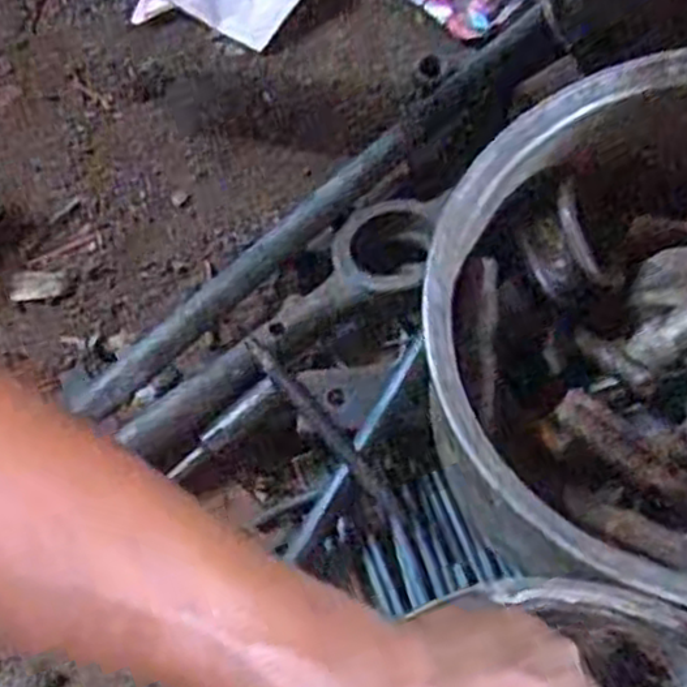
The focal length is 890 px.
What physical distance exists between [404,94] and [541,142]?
0.227 metres

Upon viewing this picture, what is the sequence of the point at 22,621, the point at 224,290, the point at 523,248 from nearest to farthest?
the point at 22,621 < the point at 523,248 < the point at 224,290

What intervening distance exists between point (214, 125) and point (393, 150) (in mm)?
124

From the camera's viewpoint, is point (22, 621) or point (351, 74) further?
point (351, 74)

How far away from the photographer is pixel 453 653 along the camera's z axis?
0.313 meters

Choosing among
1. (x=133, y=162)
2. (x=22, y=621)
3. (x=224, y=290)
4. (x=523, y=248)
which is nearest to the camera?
(x=22, y=621)

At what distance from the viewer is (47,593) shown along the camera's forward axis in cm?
22.1

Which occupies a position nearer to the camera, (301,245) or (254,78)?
(301,245)

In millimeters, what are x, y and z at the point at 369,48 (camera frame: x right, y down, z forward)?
(15, -194, 622)

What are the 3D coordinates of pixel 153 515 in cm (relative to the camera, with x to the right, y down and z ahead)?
(-5.1, 4.6, 23.0)

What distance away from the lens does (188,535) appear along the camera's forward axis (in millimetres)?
240

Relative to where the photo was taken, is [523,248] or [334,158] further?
[334,158]

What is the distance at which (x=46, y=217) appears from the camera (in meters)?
0.562

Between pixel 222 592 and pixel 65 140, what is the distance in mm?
421

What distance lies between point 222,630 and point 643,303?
26.9cm

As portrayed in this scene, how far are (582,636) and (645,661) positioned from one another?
2.9 centimetres

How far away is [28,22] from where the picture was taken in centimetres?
61.9

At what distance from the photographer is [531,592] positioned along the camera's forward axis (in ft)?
1.189

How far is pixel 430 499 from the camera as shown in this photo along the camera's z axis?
1.625ft

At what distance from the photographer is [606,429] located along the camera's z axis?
0.388 meters

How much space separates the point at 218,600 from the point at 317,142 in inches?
15.91

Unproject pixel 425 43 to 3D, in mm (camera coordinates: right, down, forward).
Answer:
(52, -196, 622)

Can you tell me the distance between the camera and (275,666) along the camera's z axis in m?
0.264
